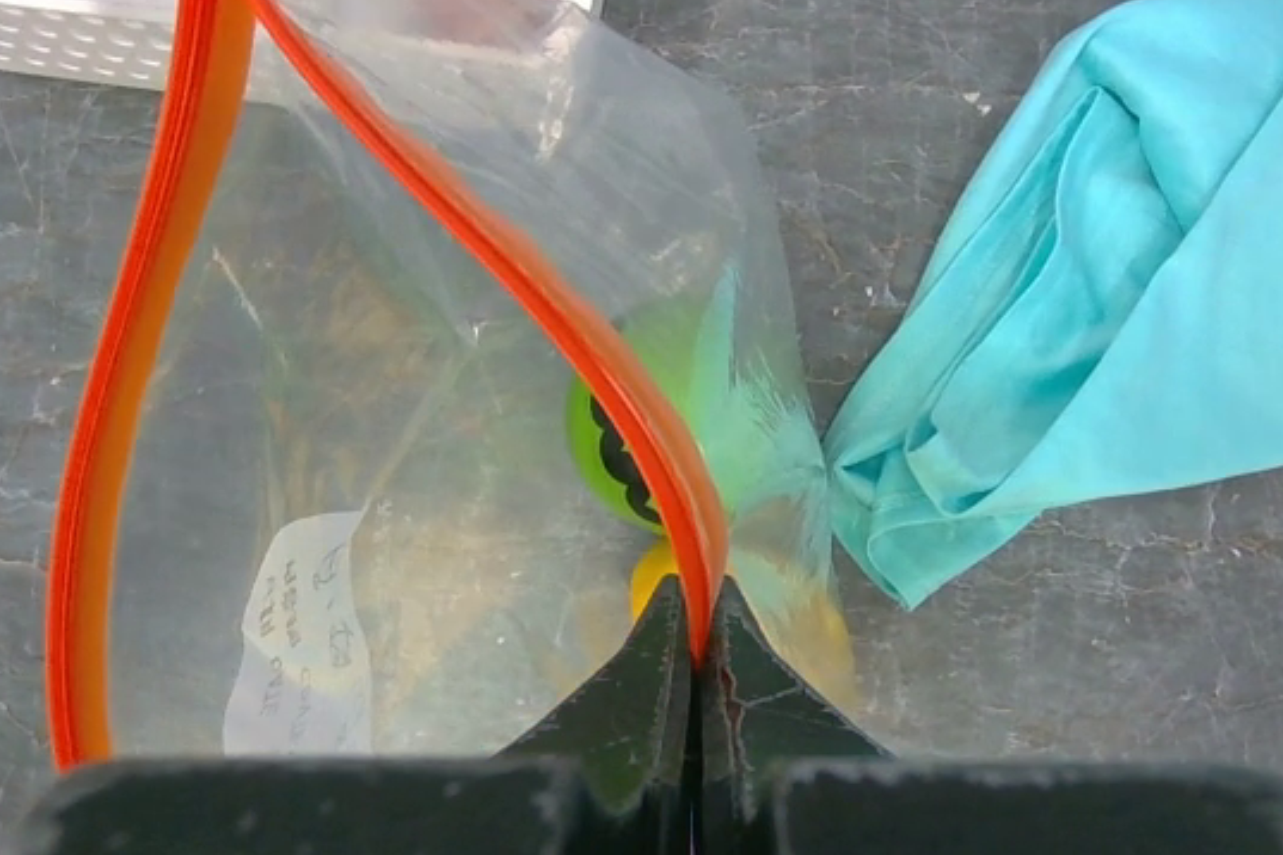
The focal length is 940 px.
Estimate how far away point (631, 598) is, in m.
0.36
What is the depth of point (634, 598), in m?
0.36
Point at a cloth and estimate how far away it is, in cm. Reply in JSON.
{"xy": [1217, 213], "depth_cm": 33.3}
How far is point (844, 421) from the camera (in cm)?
36.8
